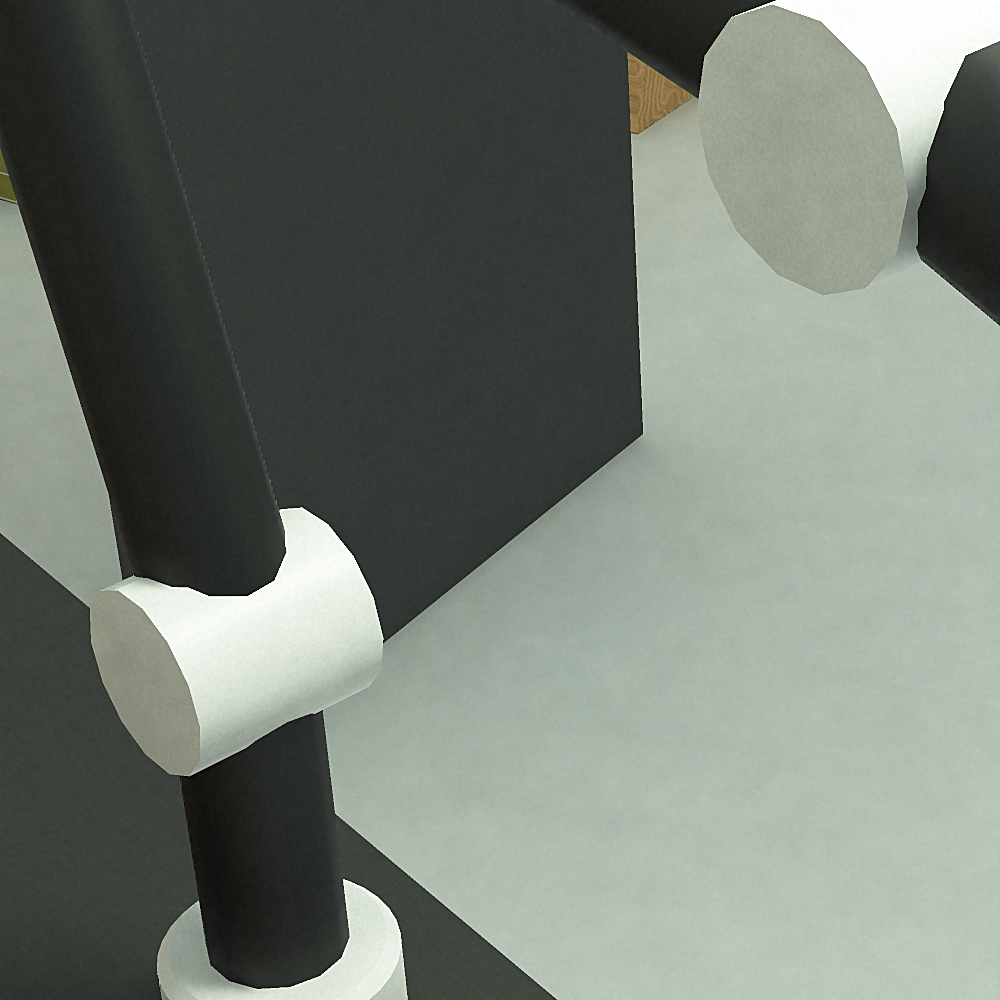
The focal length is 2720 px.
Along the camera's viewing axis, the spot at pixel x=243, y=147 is 183 cm out.
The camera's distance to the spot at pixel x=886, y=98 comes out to 48 cm.
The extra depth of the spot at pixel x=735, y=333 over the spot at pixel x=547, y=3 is 45 cm.
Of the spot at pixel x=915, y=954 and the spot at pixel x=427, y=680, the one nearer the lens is the spot at pixel x=915, y=954.
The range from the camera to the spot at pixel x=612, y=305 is 228 cm.
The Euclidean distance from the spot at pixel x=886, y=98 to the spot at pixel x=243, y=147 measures 138 cm.
